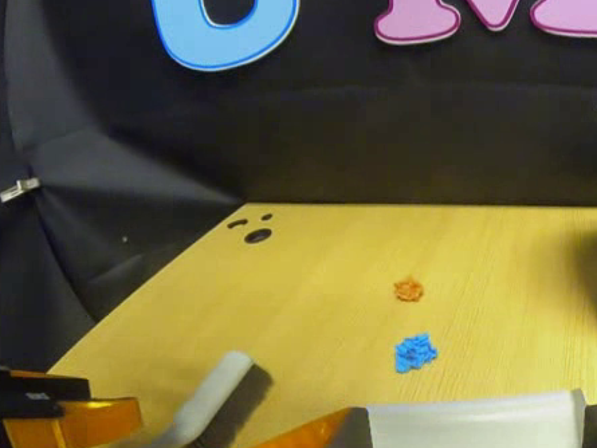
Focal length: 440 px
Depth-wise, how much farther is the spot at <167, 161> than the black cloth wall at pixel <420, 125>?
Options: 13.8 cm | 24.9 cm
Answer:
24.9 cm
Give me the range from the camera to the spot at <270, 103>.
Options: 68.7 cm | 31.7 cm | 148.9 cm
Answer:
68.7 cm
Tell me the distance from the viewpoint to the spot at <436, 176>.
Options: 139.2 cm | 298.2 cm | 65.0 cm
Answer:
65.0 cm
From where this photo was taken, how far away is the spot at <164, 381>?
Options: 12.6 cm | 47.8 cm | 24.5 cm | 6.4 cm
Answer:
47.8 cm
The spot at <466, 325> is how far from the camera?
Options: 13.0 cm | 43.0 cm | 78.2 cm | 23.7 cm
Answer:
43.0 cm
Estimate the camera's range to the spot at <243, 303>.
Options: 39.0 cm | 87.4 cm | 58.4 cm | 26.1 cm
Answer:
58.4 cm
At what distance from the camera does the spot at <278, 23> appear?
Options: 57.8 cm | 36.0 cm | 92.7 cm | 22.4 cm
Answer:
57.8 cm
